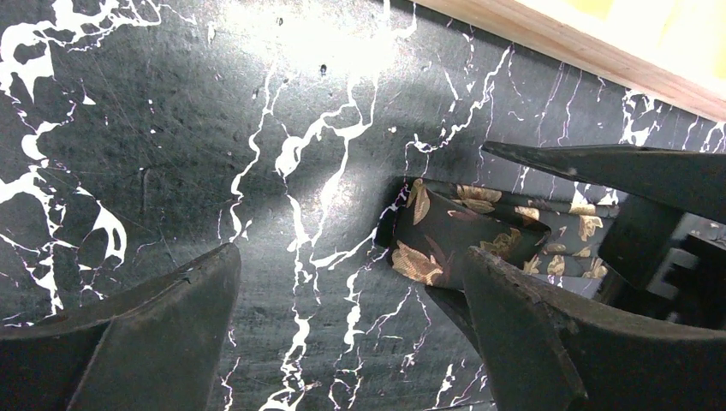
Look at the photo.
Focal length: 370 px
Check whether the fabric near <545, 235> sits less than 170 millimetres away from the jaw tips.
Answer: Yes.
